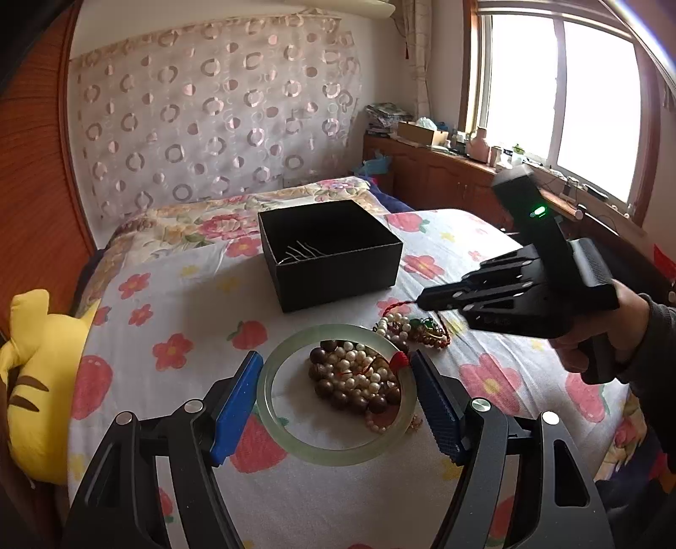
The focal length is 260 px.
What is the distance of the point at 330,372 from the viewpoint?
186mm

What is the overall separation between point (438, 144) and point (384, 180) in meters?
0.516

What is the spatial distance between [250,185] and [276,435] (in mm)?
2121

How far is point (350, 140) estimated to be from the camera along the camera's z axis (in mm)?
2017

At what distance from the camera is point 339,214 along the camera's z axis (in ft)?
1.110

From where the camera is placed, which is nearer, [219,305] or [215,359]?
[215,359]

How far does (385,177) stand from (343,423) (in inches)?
77.35

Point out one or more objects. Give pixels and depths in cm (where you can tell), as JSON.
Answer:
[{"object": "yellow plush toy", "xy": [38, 376]}, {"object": "wooden cabinet", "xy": [444, 173], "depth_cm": 147.2}, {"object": "white sheet", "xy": [178, 296], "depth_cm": 26.2}, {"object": "open black box", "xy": [328, 251]}, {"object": "pale green jade bangle", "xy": [296, 441]}]

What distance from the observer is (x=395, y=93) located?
6.174 ft

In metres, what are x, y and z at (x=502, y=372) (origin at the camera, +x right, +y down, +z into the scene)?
(0.153, 0.079, 0.196)

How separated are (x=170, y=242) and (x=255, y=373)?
1.016 meters

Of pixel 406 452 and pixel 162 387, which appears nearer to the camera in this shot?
pixel 406 452

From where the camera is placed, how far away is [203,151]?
1.551 metres

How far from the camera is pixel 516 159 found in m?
1.240

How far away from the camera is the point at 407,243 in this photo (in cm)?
37.1

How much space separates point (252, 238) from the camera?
36.6cm

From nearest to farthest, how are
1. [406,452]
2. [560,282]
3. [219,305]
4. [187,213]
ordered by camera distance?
[560,282], [406,452], [219,305], [187,213]

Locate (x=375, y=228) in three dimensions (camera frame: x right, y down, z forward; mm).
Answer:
(44, -68, 294)
